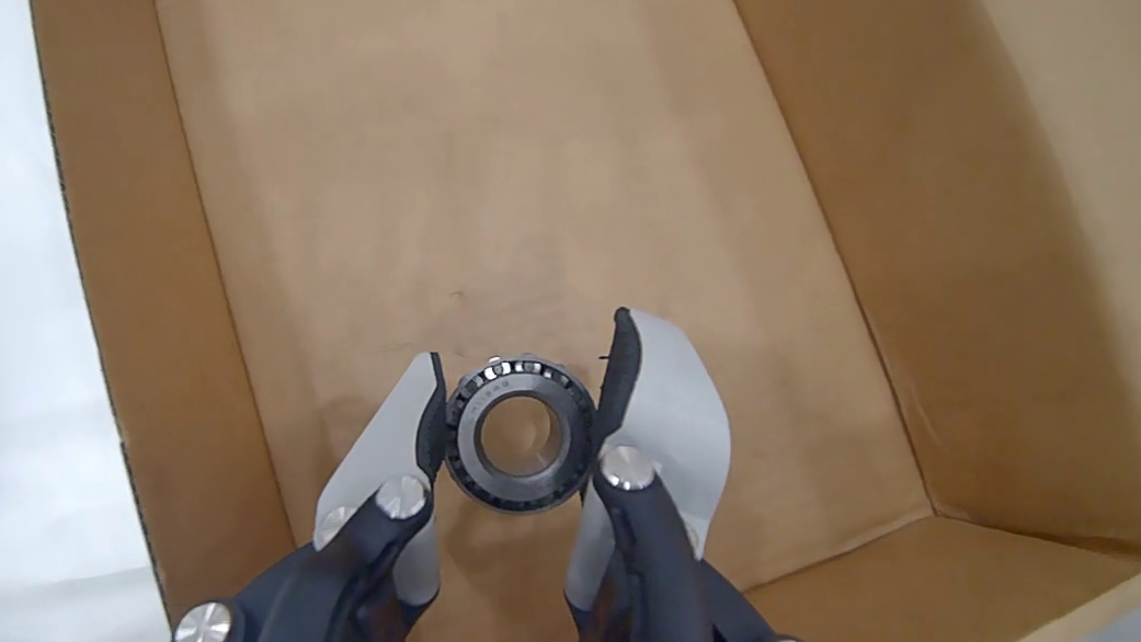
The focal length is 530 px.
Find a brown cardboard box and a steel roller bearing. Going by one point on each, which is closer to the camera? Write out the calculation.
Brown cardboard box: at (852, 89), depth ~ 14.4 cm
Steel roller bearing: at (501, 486), depth ~ 12.4 cm
Comparison: 12.4 < 14.4
Closer: steel roller bearing
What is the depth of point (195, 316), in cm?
15.1
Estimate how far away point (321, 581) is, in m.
0.074
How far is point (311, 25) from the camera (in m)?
0.182
